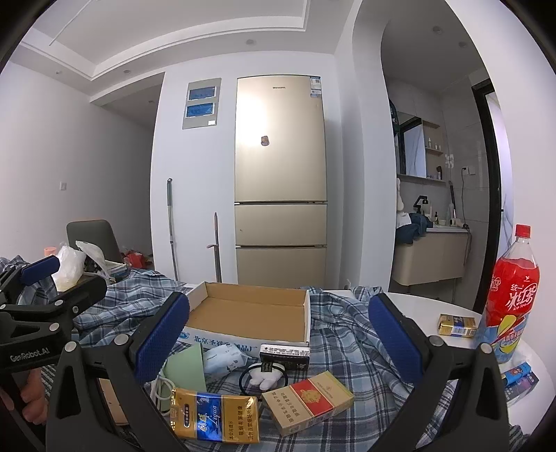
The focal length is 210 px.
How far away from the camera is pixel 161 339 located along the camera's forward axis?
73mm

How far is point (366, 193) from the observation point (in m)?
1.247

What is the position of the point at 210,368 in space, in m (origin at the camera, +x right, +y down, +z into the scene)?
(-0.083, 0.169, 0.218)

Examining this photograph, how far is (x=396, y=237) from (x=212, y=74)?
2114 mm

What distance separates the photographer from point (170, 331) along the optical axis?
0.267 ft

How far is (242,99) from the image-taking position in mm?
1110

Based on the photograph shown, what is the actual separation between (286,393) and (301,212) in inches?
41.48

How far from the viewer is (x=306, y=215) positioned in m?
1.194

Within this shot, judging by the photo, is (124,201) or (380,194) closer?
(380,194)

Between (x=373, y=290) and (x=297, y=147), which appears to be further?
(x=297, y=147)

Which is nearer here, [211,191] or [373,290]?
[373,290]

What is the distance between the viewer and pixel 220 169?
1678 mm

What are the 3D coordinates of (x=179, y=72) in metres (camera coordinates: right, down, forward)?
(-0.995, -1.622, 1.546)

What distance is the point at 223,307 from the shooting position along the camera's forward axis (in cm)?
43.2

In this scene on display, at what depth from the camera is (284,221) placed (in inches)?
47.29

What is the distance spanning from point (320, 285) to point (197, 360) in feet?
3.599

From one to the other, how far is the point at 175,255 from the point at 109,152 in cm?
212.2

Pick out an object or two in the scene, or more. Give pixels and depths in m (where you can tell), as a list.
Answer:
- tissue pack [222, 358]: 0.234 m
- black hair tie [264, 374]
- red drink bottle [511, 299]
